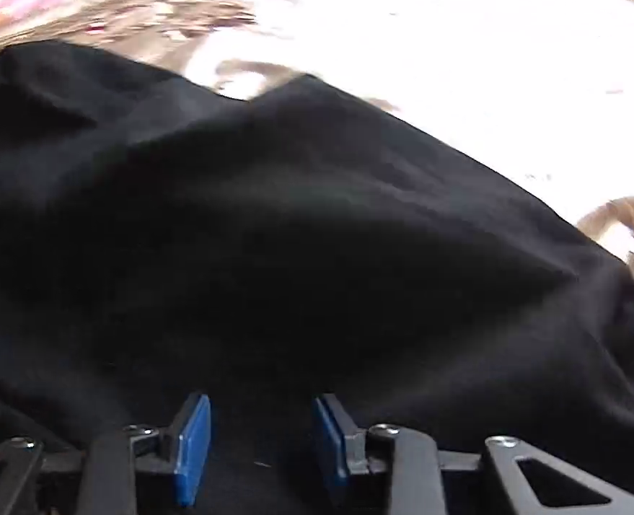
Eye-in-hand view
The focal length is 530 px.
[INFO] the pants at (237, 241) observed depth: 17.9 centimeters
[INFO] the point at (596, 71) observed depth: 47.3 centimeters
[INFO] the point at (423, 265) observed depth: 17.6 centimeters
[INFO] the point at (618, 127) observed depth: 37.8 centimeters
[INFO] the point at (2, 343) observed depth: 17.8 centimeters
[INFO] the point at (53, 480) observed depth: 7.3 centimeters
